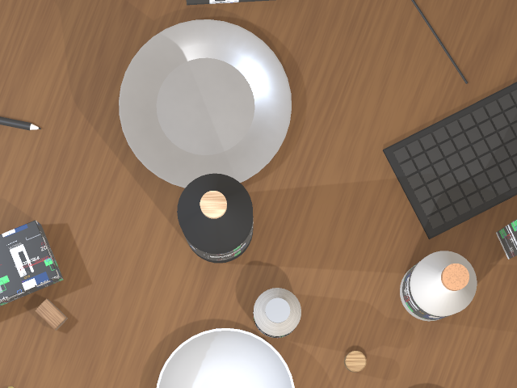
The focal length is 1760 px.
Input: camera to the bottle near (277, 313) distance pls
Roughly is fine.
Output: 7 feet
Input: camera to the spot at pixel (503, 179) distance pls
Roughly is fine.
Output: 7 feet
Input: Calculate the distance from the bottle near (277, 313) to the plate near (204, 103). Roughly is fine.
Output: 1 foot
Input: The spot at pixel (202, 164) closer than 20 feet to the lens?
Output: yes
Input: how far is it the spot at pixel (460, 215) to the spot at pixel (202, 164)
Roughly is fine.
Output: 1 foot
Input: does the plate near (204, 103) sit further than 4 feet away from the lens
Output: yes
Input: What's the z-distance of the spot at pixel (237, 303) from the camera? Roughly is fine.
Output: 7 feet
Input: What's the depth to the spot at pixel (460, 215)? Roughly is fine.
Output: 7 feet
